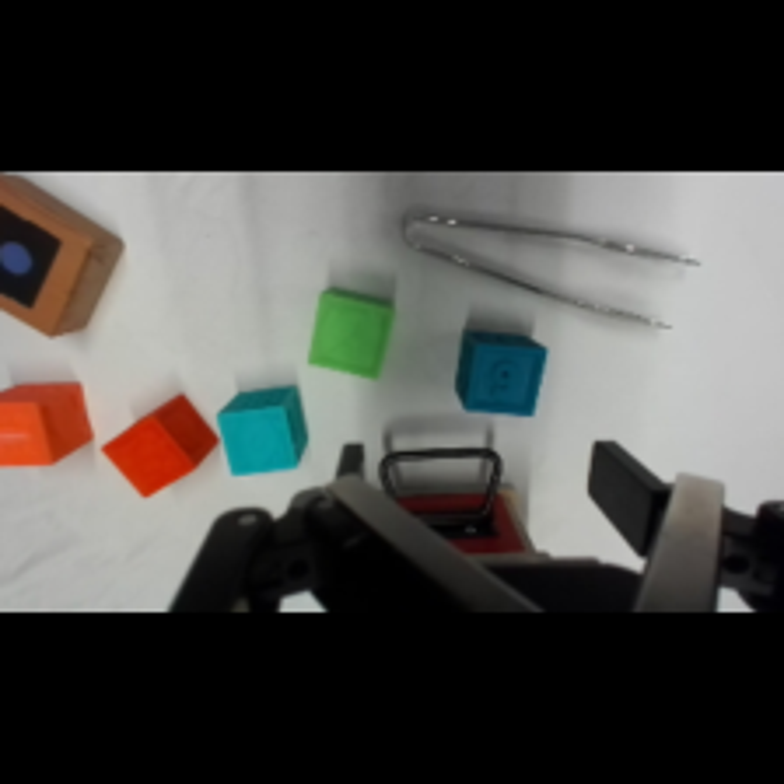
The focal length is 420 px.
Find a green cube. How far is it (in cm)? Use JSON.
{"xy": [351, 330], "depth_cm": 31.7}
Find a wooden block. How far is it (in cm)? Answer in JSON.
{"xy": [43, 260], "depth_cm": 31.0}
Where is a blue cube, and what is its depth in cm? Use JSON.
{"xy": [502, 372], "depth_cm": 32.6}
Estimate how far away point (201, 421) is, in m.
0.383
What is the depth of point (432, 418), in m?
0.389
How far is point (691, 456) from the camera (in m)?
0.403
